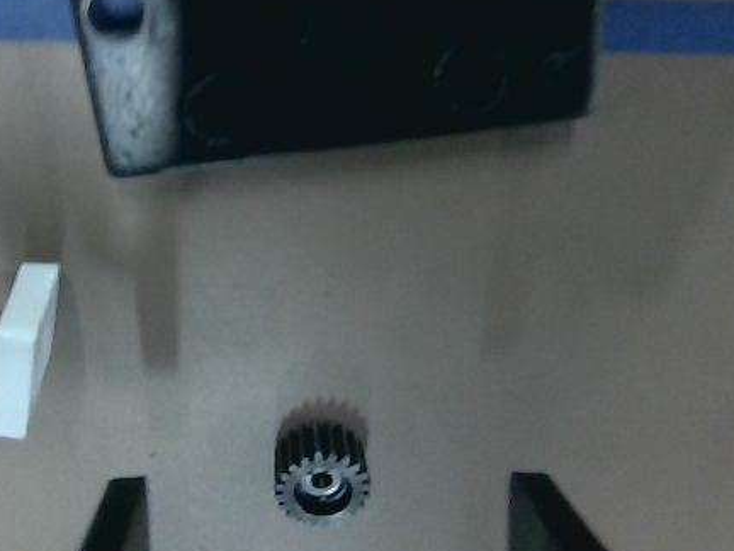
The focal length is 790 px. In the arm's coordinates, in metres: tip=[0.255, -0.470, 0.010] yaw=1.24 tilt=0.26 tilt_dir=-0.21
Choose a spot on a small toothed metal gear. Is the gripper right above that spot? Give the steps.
Small toothed metal gear: at (323, 461)
Where the gripper would land: (318, 461)
Error right in the picture ≈ 0.001 m
Error up in the picture ≈ 0.000 m
Picture right, in the arm's axes = (cos(yaw), sin(yaw)) = (cos(1.24), sin(1.24)) = (0.325, 0.946)
Picture up, in the arm's axes = (-sin(yaw), cos(yaw)) = (-0.946, 0.325)
Move = error right * picture right + error up * picture up = 0.001 * (0.325, 0.946) + 0.000 * (-0.946, 0.325) = (0.000, 0.001) m
New position = tip + move = (0.255, -0.470) + (0.000, 0.001) = (0.255, -0.469) m
Distance to move = sqrt(0.000^2 + 0.001^2) = 0.001 m
Lined up (within 0.02 m)? 0.001 < 0.02, so yes
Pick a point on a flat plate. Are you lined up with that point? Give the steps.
Flat plate: at (337, 26)
Where the gripper would land: (318, 461)
Error right in the picture ≈ 0.002 m
Error up in the picture ≈ 0.095 m
Picture right, in the arm's axes = (cos(yaw), sin(yaw)) = (cos(1.24), sin(1.24)) = (0.325, 0.946)
Picture up, in the arm's axes = (-sin(yaw), cos(yaw)) = (-0.946, 0.325)
Move = error right * picture right + error up * picture up = 0.002 * (0.325, 0.946) + 0.095 * (-0.946, 0.325) = (-0.089, 0.033) m
New position = tip + move = (0.255, -0.470) + (-0.089, 0.033) = (0.166, -0.437) m
Distance to move = sqrt((-0.089)^2 + 0.033^2) = 0.095 m
Lined up (within 0.02 m)? 0.095 >= 0.02, so no
